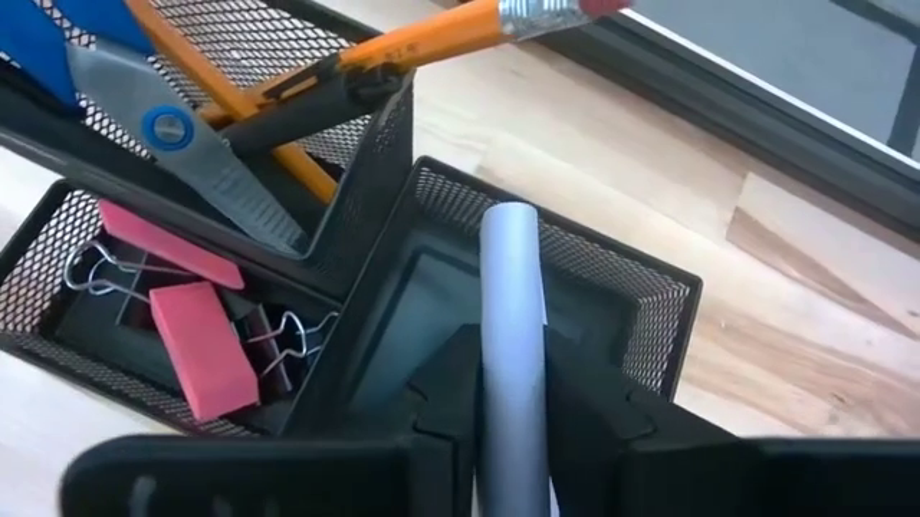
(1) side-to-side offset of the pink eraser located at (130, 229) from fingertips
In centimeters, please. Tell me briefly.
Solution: 12.2 cm to the left.
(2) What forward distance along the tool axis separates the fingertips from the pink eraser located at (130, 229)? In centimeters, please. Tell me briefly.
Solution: Close to 5.3 cm.
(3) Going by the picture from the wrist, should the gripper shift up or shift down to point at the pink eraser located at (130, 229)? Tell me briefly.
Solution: Up, in its own frame.
